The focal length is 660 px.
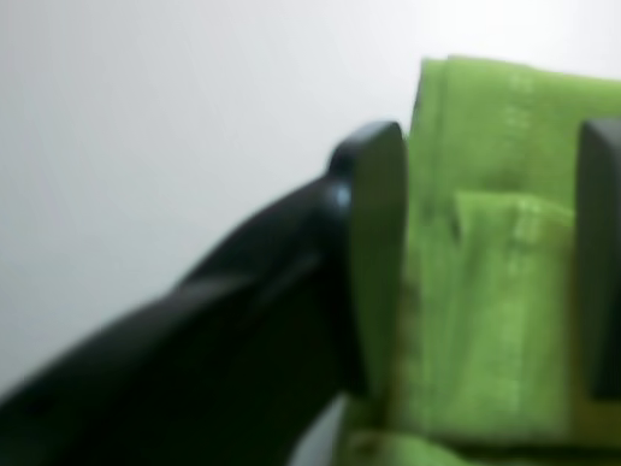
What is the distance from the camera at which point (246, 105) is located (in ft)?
0.594

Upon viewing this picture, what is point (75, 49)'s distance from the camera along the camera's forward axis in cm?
19.4

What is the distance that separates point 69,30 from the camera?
195 mm

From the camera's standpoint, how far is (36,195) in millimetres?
193

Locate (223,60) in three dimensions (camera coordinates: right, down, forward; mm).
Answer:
(-22, -46, 184)

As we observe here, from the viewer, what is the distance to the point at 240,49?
0.183 m

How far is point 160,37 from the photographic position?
0.189m

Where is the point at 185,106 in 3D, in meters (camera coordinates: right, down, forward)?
(-0.031, -0.033, 0.185)

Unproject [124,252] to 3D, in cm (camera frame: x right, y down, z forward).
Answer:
(-4.4, 0.5, 18.5)

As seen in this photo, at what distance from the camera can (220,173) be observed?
0.181 meters

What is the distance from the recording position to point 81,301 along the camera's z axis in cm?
18.6

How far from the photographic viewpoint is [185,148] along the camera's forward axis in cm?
18.4
